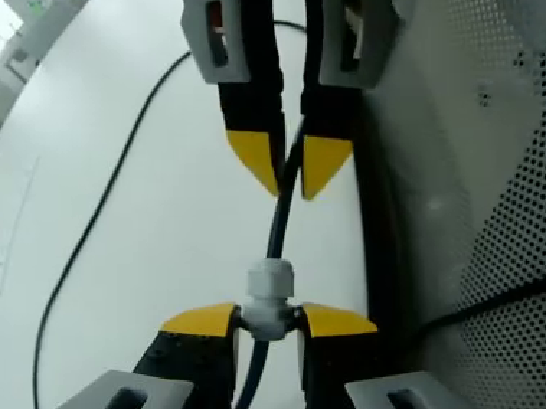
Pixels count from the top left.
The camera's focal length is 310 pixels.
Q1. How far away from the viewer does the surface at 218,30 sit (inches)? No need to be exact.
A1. I'd estimate 4 in.

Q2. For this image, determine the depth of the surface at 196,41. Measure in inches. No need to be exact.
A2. The surface at 196,41 sits about 4 in away.

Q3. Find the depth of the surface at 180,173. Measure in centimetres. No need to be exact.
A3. The surface at 180,173 sits about 30 cm away.

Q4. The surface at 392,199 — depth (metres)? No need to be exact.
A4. About 0.21 m from the camera.

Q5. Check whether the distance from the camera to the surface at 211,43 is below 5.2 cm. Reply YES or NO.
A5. NO

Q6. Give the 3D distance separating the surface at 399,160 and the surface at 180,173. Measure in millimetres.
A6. Just about 205 mm.

